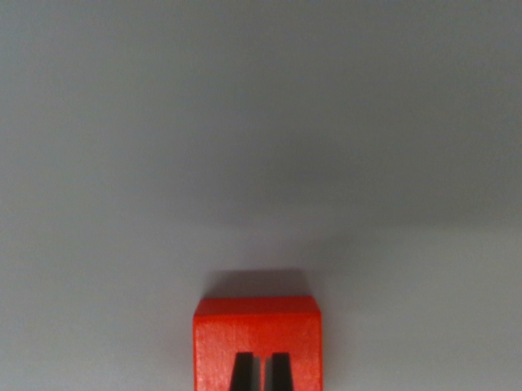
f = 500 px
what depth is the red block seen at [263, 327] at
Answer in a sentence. From the lens, the red block seen at [263, 327] is about 17.2cm away.
